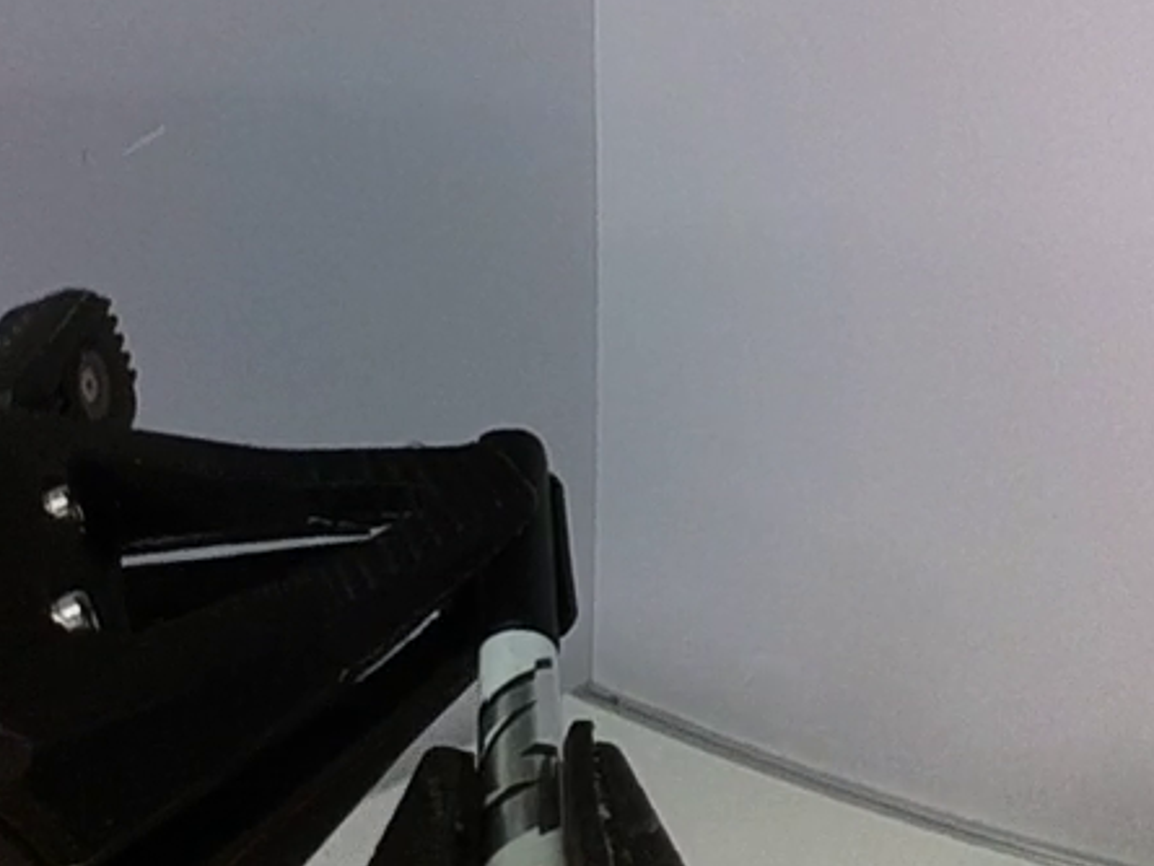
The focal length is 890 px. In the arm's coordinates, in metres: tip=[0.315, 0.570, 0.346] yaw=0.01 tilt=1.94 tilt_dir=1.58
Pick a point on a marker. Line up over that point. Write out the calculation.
Marker: pixel (519, 709)
Spot straight below the gripper: (535, 781)
Gap right in the image ~ -0.002 m
Gap up in the image ~ 0.002 m
Image right, in the arm's axes = (cos(yaw), sin(yaw)) = (cos(0.01), sin(0.01)) = (1.000, 0.010)
Image up, in the arm's axes = (-sin(yaw), cos(yaw)) = (-0.010, 1.000)
Move = gap right * image right + gap up * image up = -0.002 * (1.000, 0.010) + 0.002 * (-0.010, 1.000) = (-0.002, 0.002) m
Goal = tip + move = (0.315, 0.570) + (-0.002, 0.002) = (0.313, 0.572) m
Distance to move = sqrt((-0.002)**2 + 0.002**2) = 0.003 m
Lined up already (within 0.02 m)? 0.003 < 0.02, so yes
